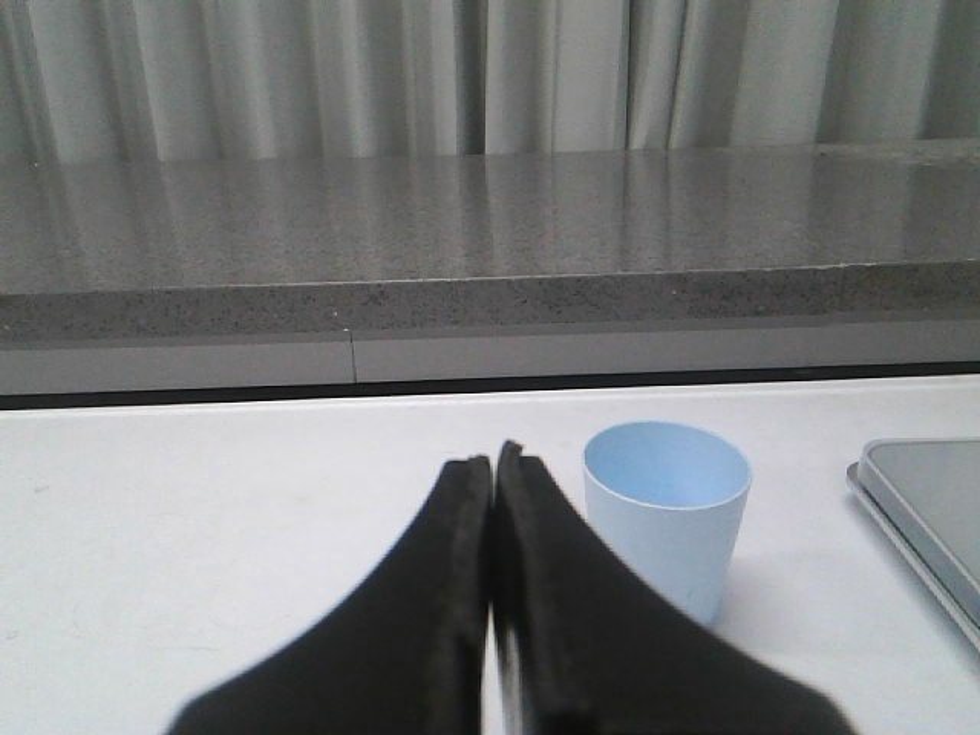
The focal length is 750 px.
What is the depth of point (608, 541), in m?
0.336
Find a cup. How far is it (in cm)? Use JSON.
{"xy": [668, 513], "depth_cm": 31.6}
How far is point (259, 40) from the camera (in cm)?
105.0
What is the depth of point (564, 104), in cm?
112.7
